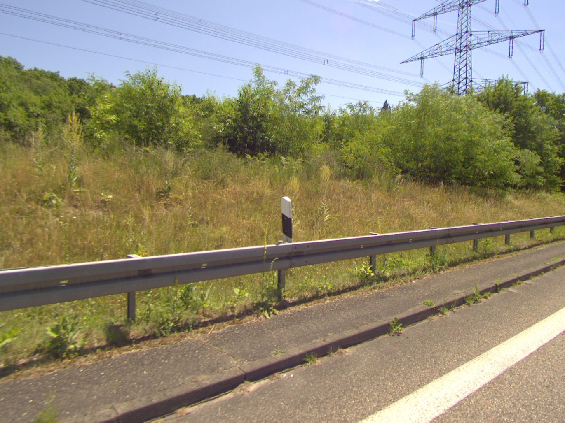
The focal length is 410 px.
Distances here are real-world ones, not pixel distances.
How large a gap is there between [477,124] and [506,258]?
16.8 m

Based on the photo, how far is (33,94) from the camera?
51489 mm

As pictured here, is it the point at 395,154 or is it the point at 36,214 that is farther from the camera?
the point at 395,154

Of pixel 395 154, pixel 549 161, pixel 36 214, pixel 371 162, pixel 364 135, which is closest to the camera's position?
pixel 36 214

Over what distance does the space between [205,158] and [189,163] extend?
0.61 meters

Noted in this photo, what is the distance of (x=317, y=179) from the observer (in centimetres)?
1344

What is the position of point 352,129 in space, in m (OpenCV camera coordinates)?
(3.84, -4.34, 22.35)

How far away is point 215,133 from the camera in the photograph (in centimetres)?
1632

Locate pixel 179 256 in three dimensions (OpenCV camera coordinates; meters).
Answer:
(-1.83, 0.76, 7.34)

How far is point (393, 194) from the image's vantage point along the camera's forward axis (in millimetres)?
15030

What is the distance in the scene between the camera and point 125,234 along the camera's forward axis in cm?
692

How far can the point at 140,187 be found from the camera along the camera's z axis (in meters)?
8.84

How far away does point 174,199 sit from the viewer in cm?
948

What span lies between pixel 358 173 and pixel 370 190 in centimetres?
318

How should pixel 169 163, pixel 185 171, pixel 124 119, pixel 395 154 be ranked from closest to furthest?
pixel 169 163
pixel 185 171
pixel 124 119
pixel 395 154

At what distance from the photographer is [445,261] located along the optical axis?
25.1ft

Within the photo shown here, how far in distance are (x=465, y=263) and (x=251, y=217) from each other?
460cm

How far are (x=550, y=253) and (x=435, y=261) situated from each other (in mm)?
4256

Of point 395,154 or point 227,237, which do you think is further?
point 395,154

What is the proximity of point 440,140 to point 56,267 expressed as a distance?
58.1ft

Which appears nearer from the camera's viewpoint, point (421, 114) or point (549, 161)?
point (421, 114)

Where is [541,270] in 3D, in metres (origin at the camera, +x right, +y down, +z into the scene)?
(5.03, 1.11, 7.91)

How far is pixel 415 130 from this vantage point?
2200 centimetres
